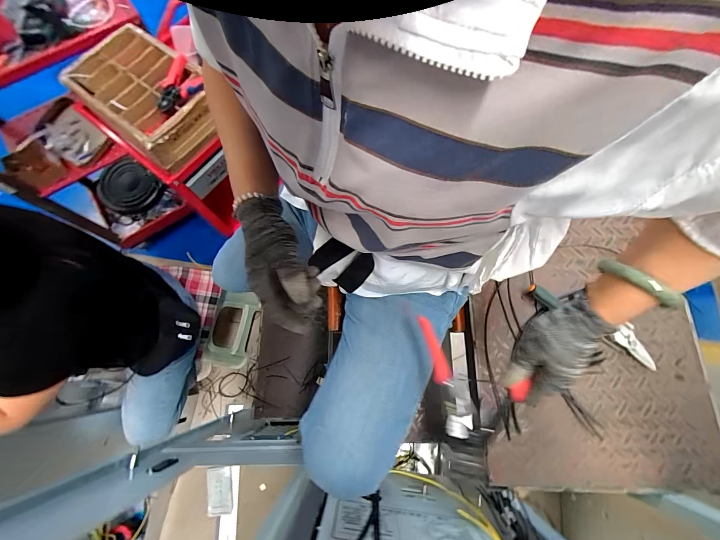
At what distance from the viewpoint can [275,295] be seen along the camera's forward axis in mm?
341

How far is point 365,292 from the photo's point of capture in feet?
1.553

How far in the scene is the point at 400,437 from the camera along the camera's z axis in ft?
1.334

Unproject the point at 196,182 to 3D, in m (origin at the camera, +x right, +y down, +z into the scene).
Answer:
(-0.461, -0.246, 0.881)

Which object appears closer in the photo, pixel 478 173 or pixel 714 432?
pixel 478 173

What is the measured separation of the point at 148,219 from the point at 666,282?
1.922 m

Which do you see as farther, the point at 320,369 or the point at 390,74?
the point at 320,369

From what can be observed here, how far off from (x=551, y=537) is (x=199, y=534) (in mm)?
1731

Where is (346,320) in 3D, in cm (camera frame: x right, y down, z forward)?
(-2.3, 8.3, 51.3)

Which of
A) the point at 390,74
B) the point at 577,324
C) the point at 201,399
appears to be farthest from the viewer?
the point at 201,399

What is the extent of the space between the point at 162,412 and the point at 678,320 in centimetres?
131.8

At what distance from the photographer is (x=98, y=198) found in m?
1.556

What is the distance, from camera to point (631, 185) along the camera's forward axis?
208mm

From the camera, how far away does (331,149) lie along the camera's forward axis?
9.42 inches

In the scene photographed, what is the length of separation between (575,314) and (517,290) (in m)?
0.275

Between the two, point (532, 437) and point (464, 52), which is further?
point (532, 437)

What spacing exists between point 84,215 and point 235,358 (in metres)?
0.968

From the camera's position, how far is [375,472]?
389mm

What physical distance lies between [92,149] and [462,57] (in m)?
1.552

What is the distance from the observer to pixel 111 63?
846 millimetres

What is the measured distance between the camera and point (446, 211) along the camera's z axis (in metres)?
0.216

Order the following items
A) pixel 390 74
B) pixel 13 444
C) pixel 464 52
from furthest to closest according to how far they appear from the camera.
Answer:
pixel 13 444
pixel 390 74
pixel 464 52

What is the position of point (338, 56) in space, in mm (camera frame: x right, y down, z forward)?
(-12, -120, 176)
